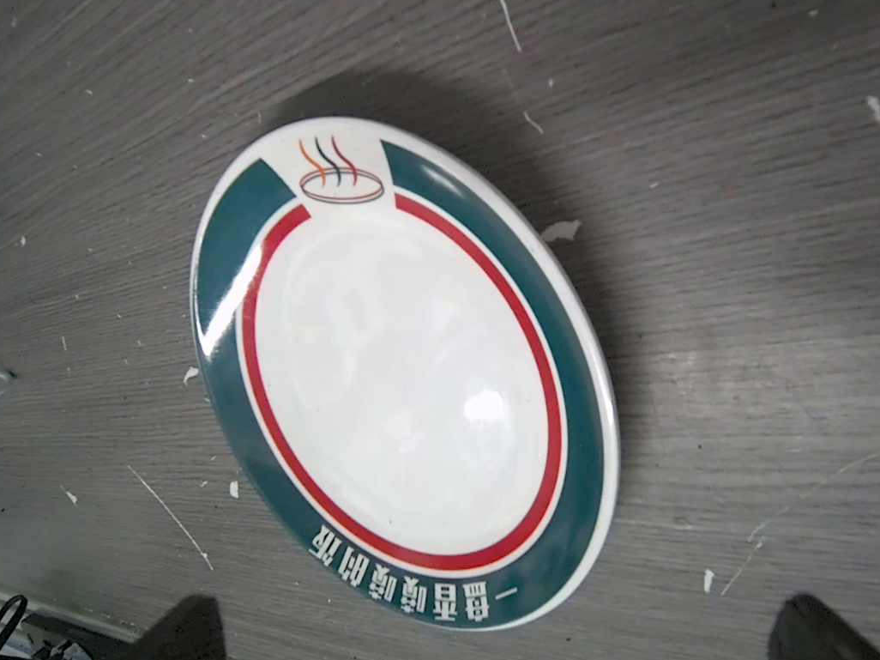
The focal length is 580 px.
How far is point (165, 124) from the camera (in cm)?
23.5
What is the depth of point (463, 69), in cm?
16.9
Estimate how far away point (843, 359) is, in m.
0.145
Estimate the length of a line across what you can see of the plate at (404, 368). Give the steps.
Physical span ≈ 17.3 cm
Opposite edges: (257, 141), (553, 607)
Apparent span = √((553 − 257)² + (607 − 141)²) = 552 px
